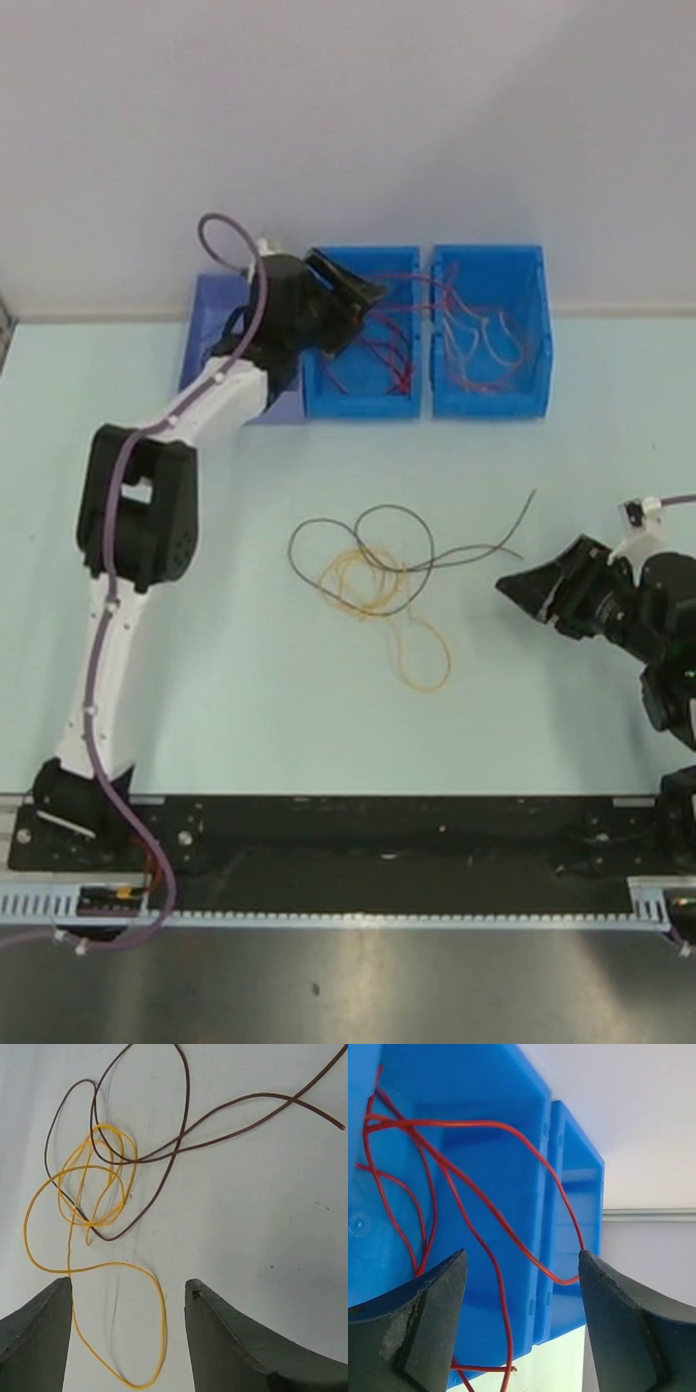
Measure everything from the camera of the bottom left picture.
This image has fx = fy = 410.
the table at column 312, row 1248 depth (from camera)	19 cm
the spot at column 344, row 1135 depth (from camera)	19 cm
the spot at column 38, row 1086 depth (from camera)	44 cm
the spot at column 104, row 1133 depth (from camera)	33 cm
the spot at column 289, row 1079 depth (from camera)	21 cm
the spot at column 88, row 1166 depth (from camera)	34 cm
